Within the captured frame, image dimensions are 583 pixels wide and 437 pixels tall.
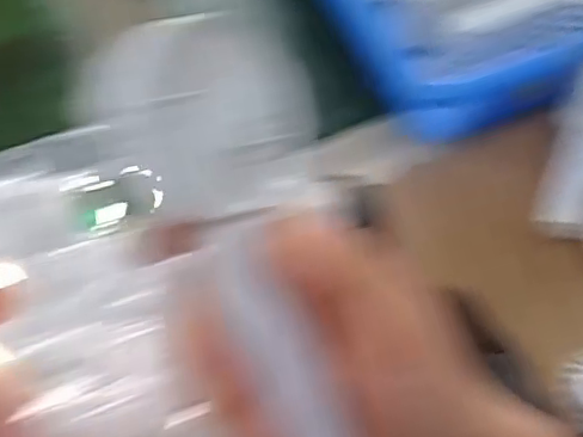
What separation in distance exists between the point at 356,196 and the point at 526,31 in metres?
0.233

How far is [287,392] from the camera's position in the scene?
0.214m

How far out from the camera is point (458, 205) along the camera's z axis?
1.543 ft

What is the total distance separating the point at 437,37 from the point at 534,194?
139mm

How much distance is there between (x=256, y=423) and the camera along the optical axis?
0.707ft

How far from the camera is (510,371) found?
1.268 ft

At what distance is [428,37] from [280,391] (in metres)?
0.363

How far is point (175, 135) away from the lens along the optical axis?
0.185 meters

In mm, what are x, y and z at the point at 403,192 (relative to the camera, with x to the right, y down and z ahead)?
(78, -18, 473)

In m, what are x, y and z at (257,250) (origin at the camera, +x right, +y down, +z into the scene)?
(-0.009, 0.009, 0.207)

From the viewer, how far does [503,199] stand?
1.533 feet

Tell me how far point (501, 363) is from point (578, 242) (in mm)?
116

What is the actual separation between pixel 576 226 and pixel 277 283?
313 mm

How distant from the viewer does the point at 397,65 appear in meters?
0.502

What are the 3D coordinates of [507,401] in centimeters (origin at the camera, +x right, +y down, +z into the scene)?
(7.3, 6.1, 23.3)

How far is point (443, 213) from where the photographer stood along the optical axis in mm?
465

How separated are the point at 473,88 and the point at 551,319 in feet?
0.568

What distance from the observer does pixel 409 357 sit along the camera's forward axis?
0.218 meters
